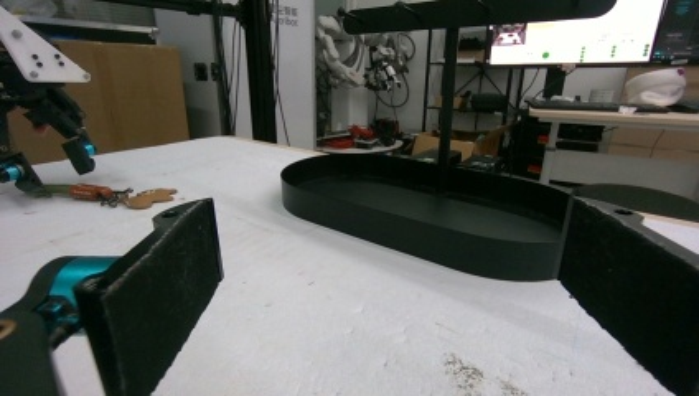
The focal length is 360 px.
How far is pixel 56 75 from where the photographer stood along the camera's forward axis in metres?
0.355

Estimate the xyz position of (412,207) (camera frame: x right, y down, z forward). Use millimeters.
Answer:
(65, 10, 364)

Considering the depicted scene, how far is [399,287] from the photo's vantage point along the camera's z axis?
9.00 inches

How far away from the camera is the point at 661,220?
14.32 inches

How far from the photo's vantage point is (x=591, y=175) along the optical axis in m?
1.661

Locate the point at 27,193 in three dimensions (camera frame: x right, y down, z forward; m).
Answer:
(-0.364, -0.004, 0.402)

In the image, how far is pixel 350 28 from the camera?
1.278ft

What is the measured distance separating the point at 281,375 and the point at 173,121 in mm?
2051

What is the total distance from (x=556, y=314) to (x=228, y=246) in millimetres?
230

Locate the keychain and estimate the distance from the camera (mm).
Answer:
[93,192], 375 mm

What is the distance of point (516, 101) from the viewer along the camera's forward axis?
9.662 feet

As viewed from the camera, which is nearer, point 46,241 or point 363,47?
point 46,241

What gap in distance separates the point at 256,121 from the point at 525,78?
95.90 inches

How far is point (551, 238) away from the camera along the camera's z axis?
0.967 feet

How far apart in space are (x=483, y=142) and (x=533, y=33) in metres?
1.084

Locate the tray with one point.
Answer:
[429, 223]

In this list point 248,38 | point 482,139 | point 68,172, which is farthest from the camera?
point 482,139

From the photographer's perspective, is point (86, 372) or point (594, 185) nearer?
point (86, 372)

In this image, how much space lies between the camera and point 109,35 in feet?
7.026
